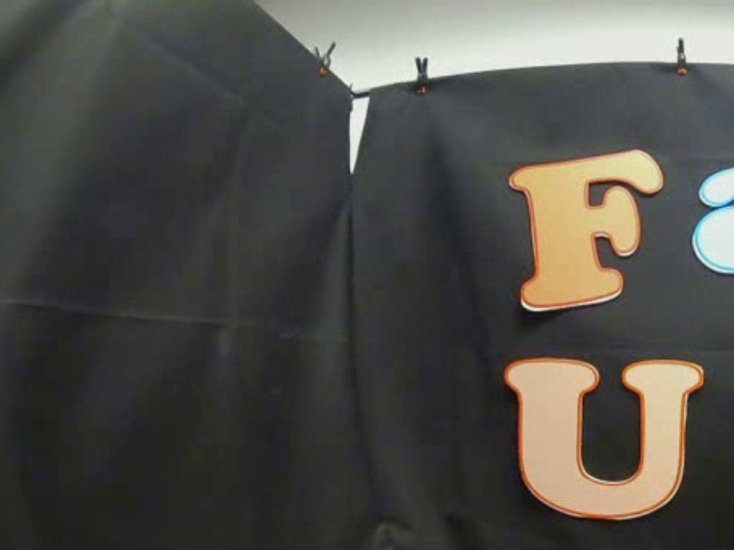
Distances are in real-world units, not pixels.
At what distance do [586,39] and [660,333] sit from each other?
0.823m

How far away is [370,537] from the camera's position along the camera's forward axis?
85.3 cm

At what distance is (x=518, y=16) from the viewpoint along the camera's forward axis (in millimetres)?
1335

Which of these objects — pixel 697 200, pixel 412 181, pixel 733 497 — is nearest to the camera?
pixel 733 497

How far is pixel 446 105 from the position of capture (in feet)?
3.636

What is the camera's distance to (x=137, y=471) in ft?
1.758

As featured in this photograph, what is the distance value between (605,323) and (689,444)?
11.05 inches

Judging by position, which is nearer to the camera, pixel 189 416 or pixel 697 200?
pixel 189 416

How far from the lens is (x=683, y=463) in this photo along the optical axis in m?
0.670

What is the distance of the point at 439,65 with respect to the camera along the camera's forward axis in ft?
3.873

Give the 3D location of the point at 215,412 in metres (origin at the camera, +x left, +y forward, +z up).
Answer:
(0.221, 0.673, -0.197)

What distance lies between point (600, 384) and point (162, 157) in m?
0.794

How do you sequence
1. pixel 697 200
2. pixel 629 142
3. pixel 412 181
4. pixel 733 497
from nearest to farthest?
pixel 733 497 < pixel 697 200 < pixel 629 142 < pixel 412 181

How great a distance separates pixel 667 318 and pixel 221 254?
722mm

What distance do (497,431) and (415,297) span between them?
1.081 feet

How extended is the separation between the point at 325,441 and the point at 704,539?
0.684 meters

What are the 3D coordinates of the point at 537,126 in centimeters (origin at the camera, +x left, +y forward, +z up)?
(-32.8, 99.2, 35.7)

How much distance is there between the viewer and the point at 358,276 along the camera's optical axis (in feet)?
3.305

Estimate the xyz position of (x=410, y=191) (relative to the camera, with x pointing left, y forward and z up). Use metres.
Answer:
(-0.083, 1.067, 0.197)

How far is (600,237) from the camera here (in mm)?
854

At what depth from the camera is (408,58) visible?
1205mm

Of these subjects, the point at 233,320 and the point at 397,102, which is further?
the point at 397,102

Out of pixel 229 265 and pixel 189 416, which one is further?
pixel 229 265
